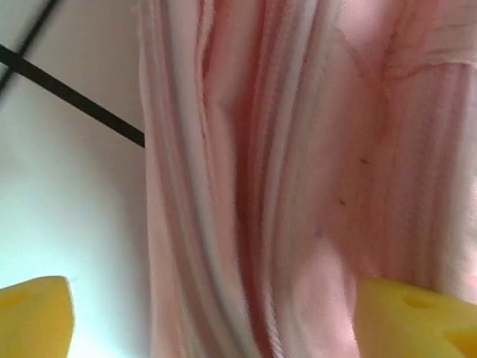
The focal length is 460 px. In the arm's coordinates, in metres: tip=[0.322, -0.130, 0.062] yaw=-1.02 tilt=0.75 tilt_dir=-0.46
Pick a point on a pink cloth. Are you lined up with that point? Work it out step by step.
Pink cloth: pixel (280, 194)
Going straight down, the gripper lands at: (201, 292)
Gap right in the picture ~ 0.016 m
Gap up in the picture ~ 0.020 m
Picture right, in the arm's axes = (cos(yaw), sin(yaw)) = (cos(-1.02), sin(-1.02)) = (0.523, -0.852)
Picture up, in the arm's axes = (-sin(yaw), cos(yaw)) = (0.852, 0.523)
Move = gap right * picture right + gap up * picture up = 0.016 * (0.523, -0.852) + 0.020 * (0.852, 0.523) = (0.025, -0.003) m
Goal = tip + move = (0.322, -0.130) + (0.025, -0.003) = (0.347, -0.133) m
Length of the move = sqrt(0.025**2 + (-0.003)**2) = 0.025 m
Lined up (within 0.02 m)? 0.025 >= 0.02, so no
